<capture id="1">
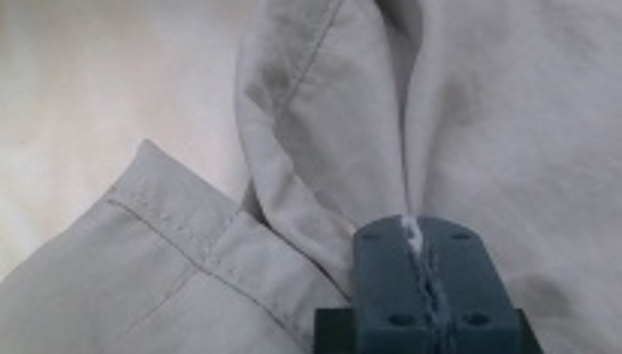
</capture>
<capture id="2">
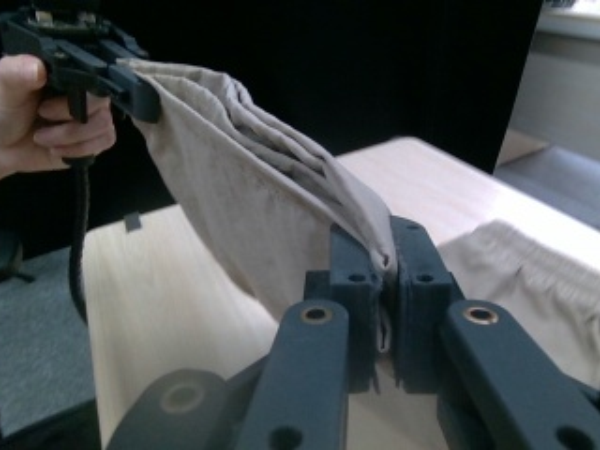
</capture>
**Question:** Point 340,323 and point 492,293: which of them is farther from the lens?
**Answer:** Point 492,293.

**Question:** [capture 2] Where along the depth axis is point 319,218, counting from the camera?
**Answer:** 129 millimetres.

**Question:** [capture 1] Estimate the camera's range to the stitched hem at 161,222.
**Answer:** 127 millimetres.

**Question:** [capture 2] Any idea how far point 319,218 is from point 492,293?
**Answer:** 342 millimetres.

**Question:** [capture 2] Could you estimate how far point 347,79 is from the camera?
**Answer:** 1451 millimetres.

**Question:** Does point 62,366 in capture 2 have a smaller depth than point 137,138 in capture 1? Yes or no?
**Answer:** No.

